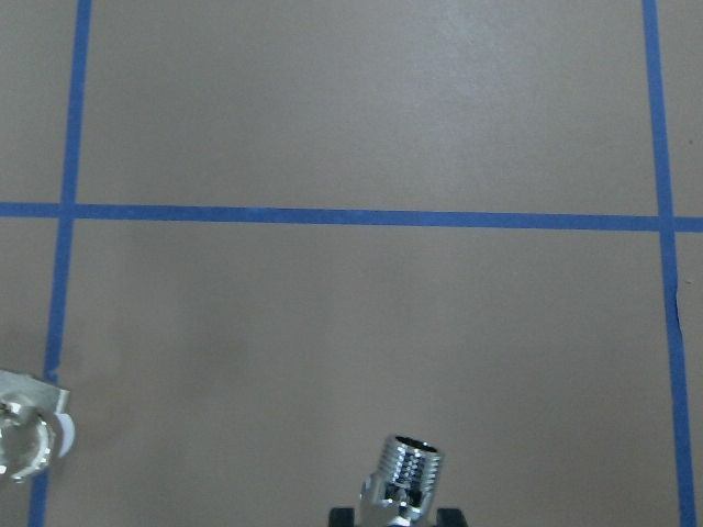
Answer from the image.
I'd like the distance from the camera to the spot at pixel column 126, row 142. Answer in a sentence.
In camera coordinates, the spot at pixel column 126, row 142 has a depth of 34 cm.

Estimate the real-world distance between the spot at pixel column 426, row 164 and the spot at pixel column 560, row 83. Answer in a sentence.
In the real scene, the spot at pixel column 426, row 164 and the spot at pixel column 560, row 83 are separated by 11 cm, point to point.

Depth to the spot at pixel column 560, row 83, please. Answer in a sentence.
In camera coordinates, the spot at pixel column 560, row 83 has a depth of 35 cm.

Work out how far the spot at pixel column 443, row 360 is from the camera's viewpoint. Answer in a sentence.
The distance from the camera to the spot at pixel column 443, row 360 is 32 cm.

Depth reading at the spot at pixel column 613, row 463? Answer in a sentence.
The depth of the spot at pixel column 613, row 463 is 31 cm.

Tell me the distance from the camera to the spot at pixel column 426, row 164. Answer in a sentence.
Seen from the camera, the spot at pixel column 426, row 164 lies at a depth of 34 cm.

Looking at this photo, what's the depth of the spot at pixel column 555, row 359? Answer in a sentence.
The camera sees the spot at pixel column 555, row 359 at a depth of 32 cm.

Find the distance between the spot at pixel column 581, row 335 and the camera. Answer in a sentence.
The spot at pixel column 581, row 335 sits 32 cm from the camera.

